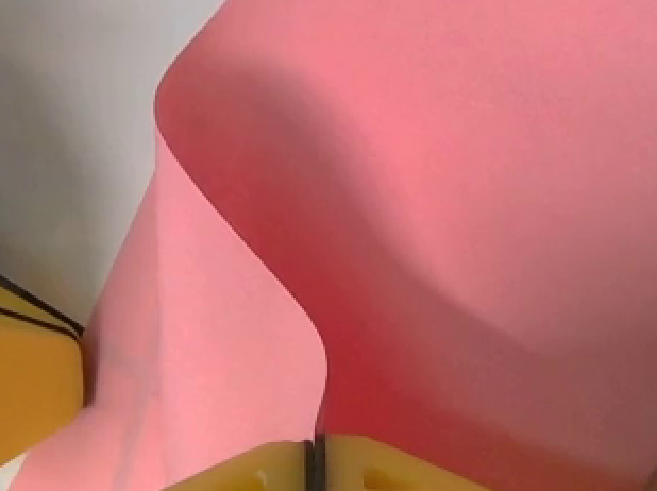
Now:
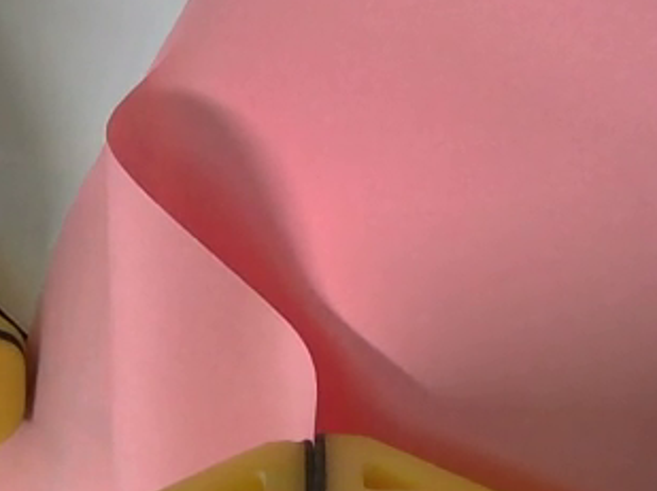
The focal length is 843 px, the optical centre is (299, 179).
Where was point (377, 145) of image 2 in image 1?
[390, 112]
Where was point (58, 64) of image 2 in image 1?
[94, 92]
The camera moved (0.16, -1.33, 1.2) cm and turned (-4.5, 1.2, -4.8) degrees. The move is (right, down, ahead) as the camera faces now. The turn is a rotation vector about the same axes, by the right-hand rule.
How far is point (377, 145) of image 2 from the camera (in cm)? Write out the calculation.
In image 1: (390, 112)
Lens distortion: small
With the camera's turn undone = (390, 112) rotated by (4.5, -1.2, 4.8) degrees = (381, 52)
Shift in y = 52 - 145 = -93 px
Pixels from centre = 52 - 179 = -127 px
Depth = (focal length × move down - pixels from centre × move ahead) / shift = (843 × (-1.33) - (-127) × 1.2) / (-93) = (-1121.19 - (-152.4)) / (-93) = -968.79 / (-93) = 10.4 cm
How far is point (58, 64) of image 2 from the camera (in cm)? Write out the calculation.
In image 1: (94, 92)
Lens distortion: small
With the camera's turn undone = (94, 92) rotated by (4.5, -1.2, 4.8) degrees = (84, 6)
Shift in y = 6 - 64 = -58 px
Pixels from centre = 6 - 179 = -173 px
Depth = (focal length × move down - pixels from centre × move ahead) / shift = (843 × (-1.33) - (-173) × 1.2) / (-58) = (-1121.19 - (-207.6)) / (-58) = -913.59 / (-58) = 15.8 cm
